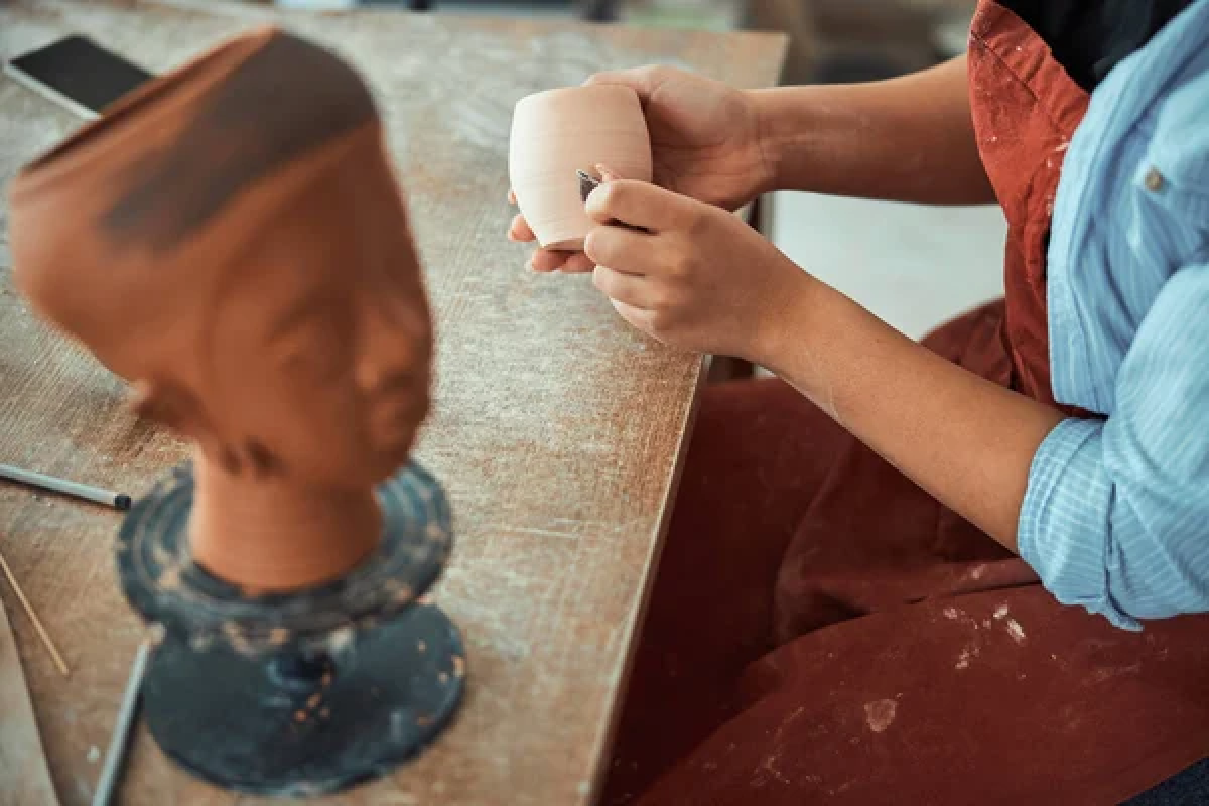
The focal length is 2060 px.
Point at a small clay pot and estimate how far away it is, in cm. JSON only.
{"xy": [571, 150], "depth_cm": 113.8}
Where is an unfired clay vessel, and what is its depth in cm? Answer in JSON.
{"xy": [244, 295], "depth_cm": 85.8}
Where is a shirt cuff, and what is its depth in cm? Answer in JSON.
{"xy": [1070, 518], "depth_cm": 105.2}
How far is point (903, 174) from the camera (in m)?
1.341
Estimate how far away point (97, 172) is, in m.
0.854
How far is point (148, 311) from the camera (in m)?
0.859
